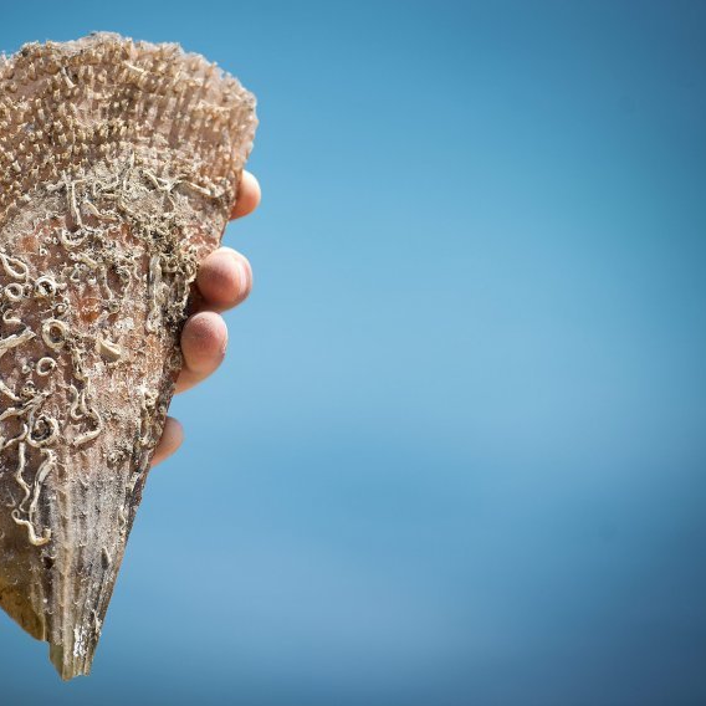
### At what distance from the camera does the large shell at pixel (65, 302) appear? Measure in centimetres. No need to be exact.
Looks like 38 centimetres.

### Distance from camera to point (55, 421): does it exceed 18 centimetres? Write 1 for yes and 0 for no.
1

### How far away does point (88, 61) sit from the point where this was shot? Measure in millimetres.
Approximately 396 millimetres.

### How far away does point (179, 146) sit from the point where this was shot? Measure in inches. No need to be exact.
About 16 inches.

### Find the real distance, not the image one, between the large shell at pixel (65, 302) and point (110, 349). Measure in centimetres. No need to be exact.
They're about 2 centimetres apart.

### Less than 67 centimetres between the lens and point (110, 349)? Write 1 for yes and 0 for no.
1

